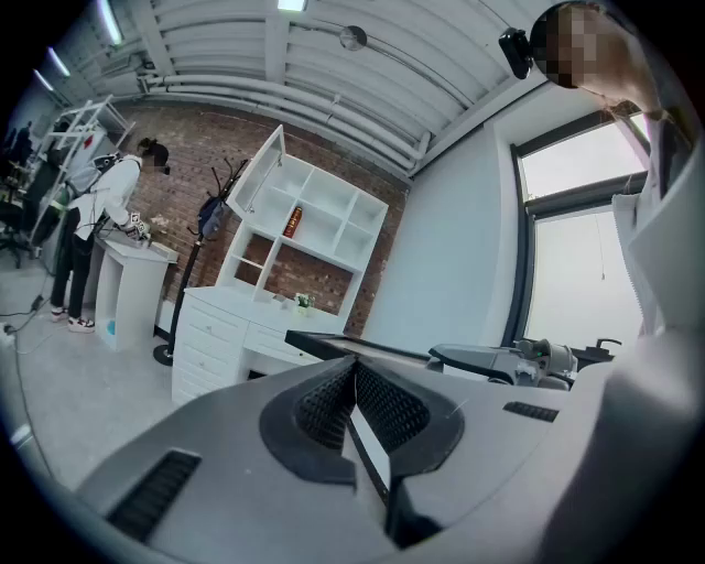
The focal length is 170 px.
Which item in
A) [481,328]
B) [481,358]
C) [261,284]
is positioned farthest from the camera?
[261,284]

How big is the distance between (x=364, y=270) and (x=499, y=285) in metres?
0.949

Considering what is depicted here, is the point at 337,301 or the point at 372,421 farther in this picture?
the point at 337,301

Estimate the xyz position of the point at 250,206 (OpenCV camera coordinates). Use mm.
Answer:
(-747, -535, 1042)

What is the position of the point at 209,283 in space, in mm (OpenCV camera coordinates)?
(-1294, 33, 1230)

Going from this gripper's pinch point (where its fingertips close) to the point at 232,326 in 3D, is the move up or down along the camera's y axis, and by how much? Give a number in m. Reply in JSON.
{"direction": "down", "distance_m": 0.189}

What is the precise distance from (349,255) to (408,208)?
925 millimetres

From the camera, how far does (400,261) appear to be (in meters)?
1.564

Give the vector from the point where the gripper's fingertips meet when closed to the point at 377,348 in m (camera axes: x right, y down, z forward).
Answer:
(0.023, 0.034, 0.092)

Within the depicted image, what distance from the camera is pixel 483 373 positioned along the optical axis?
12.2 centimetres

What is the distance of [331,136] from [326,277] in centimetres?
160.7

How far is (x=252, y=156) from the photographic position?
132.4 centimetres

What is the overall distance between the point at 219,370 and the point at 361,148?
2276mm

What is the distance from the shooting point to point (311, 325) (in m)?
1.153

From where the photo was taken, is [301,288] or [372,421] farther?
[301,288]

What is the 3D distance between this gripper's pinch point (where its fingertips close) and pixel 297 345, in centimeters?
7.6

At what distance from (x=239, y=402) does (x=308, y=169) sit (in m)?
1.580

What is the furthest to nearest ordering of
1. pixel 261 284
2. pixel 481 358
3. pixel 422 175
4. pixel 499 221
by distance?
pixel 422 175, pixel 261 284, pixel 499 221, pixel 481 358

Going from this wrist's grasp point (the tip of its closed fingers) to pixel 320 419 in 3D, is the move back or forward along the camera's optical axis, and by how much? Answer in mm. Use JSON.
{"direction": "back", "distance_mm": 40}

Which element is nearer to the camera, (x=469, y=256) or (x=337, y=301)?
(x=469, y=256)

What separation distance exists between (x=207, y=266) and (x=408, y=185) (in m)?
2.389

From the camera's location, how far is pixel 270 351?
2.621 ft

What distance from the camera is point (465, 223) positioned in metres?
1.006

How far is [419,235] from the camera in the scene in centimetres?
145.0

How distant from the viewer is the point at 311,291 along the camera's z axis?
152.7 centimetres

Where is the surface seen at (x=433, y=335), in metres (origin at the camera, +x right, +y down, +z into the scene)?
(0.492, 0.342, 0.939)

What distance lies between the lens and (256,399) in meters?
0.057
